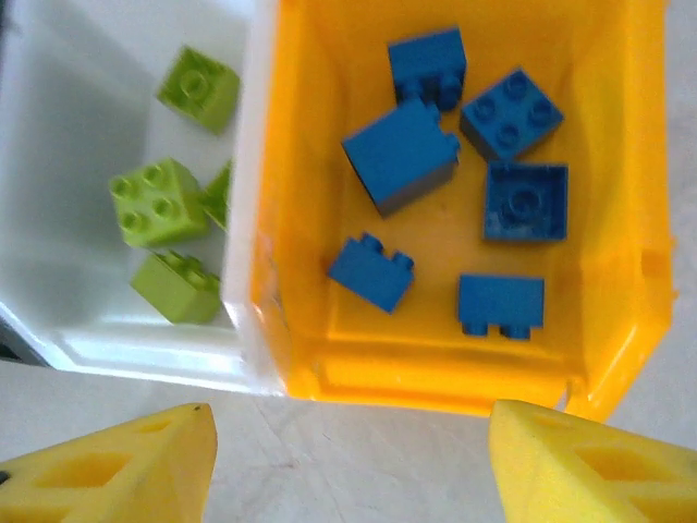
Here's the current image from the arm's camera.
Is your hand currently to the left of the blue lego seen at <514, 114>?
Answer:
yes
Is the blue lego seen at <514, 114> on the right-hand or left-hand side of the blue brick seen at <403, 157> in this picture?
Answer:
right
Gripper stays still; the green lego seen at <199, 87> moves. Left or right in the image to align?
Answer:
right
